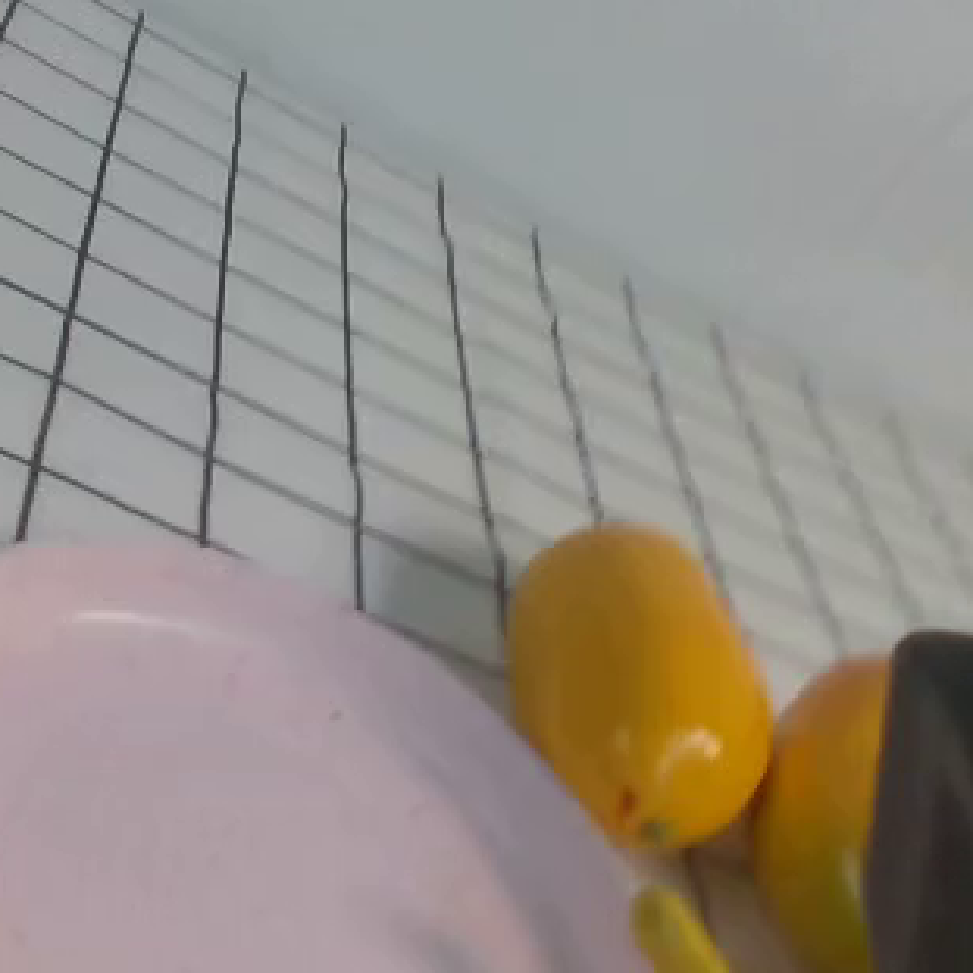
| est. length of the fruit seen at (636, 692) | 9 centimetres |
